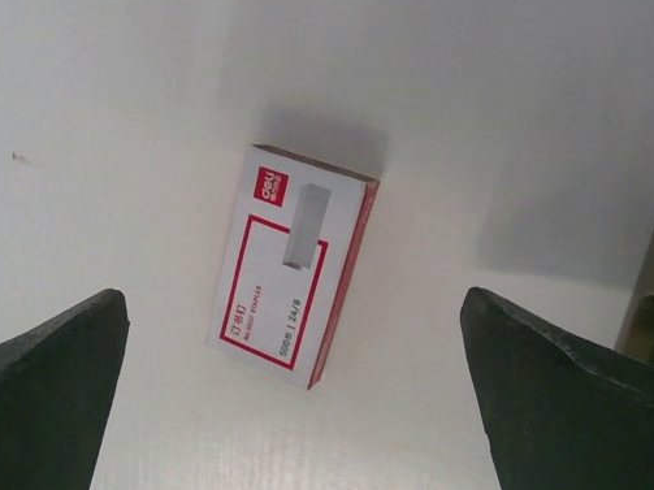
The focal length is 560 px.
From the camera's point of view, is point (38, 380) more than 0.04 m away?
Yep
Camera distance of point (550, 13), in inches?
5.7 in
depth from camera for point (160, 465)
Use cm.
21.5 cm
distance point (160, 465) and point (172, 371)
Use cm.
4.1 cm
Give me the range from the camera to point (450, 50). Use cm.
15.5 cm
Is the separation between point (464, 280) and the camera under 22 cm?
Yep
